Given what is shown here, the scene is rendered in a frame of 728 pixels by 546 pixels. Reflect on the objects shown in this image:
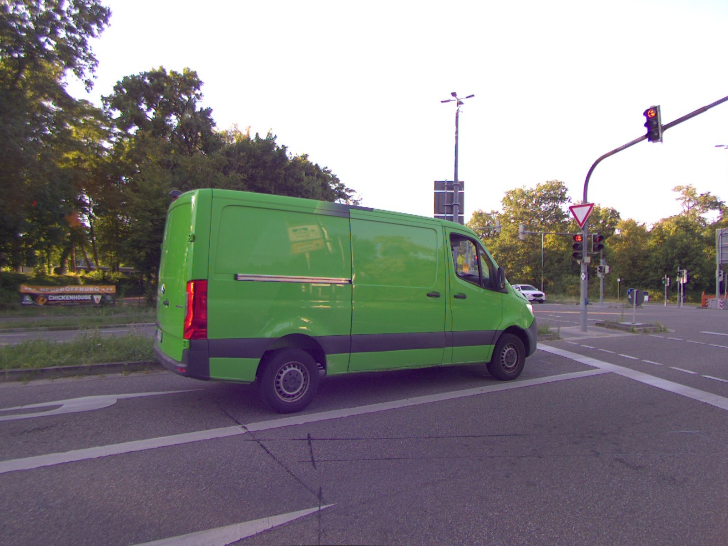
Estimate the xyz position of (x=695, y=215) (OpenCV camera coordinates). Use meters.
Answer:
(58.13, -9.75, 82.57)

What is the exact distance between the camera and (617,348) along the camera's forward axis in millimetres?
10170

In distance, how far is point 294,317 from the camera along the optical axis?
16.0 feet

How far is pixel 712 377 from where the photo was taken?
23.9 ft

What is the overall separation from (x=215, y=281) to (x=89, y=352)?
11.7 ft

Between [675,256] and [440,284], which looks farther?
[675,256]

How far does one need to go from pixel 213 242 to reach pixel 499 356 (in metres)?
4.56

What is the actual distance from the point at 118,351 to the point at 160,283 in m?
2.64

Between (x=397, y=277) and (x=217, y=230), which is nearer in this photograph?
(x=217, y=230)

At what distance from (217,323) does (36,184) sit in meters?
22.5

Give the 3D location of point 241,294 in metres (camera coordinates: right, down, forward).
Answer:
(-1.27, 0.21, 4.57)

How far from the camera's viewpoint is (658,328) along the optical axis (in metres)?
15.2

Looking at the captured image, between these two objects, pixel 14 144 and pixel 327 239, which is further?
pixel 14 144

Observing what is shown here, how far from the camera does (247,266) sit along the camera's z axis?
465 cm

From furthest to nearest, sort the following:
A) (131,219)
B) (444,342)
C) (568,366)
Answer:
1. (131,219)
2. (568,366)
3. (444,342)

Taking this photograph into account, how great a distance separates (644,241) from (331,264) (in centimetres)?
7532

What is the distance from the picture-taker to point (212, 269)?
175 inches

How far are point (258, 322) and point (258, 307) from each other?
0.15 m

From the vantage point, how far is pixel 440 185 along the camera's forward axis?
33049 millimetres

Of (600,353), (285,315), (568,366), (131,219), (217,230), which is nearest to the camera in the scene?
(217,230)

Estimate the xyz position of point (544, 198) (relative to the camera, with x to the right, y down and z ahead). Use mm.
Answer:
(31980, -12742, 81825)

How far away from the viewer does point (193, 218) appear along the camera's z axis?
4395 mm

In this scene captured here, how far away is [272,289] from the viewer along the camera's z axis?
15.7ft
